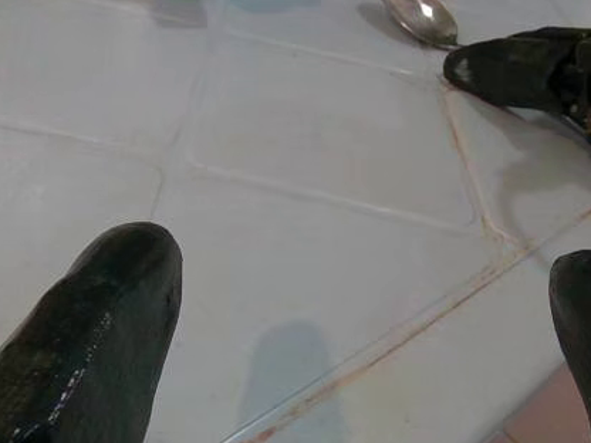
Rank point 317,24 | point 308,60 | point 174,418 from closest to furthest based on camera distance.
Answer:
point 174,418
point 308,60
point 317,24

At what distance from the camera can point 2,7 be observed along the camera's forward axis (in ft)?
0.884

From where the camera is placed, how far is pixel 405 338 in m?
0.162

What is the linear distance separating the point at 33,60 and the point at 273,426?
0.605 ft

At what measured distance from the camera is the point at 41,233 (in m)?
0.170

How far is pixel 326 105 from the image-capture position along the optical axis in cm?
24.6

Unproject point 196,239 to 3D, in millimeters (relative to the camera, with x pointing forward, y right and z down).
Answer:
(177, -30, 6)

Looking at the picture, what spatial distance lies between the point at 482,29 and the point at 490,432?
26.5cm

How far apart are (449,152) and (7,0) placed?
217 mm

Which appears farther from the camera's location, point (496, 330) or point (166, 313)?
point (496, 330)

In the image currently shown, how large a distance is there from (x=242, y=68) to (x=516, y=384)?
0.572 feet

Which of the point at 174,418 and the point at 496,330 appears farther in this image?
the point at 496,330

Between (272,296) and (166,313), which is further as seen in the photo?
(272,296)

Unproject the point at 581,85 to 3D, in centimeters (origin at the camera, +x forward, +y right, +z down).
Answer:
(22.9, 11.8, -5.6)

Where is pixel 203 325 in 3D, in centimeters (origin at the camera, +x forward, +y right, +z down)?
(15.5, -2.5, 2.8)

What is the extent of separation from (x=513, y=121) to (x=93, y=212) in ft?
0.616

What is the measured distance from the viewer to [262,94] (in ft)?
0.801

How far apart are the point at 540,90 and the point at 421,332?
0.131 metres

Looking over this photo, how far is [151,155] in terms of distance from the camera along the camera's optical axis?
0.204 meters

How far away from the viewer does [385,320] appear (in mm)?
166

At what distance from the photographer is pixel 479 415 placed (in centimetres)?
14.8

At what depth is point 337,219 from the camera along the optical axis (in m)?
0.194

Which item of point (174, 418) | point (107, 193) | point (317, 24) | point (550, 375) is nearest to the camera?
point (174, 418)
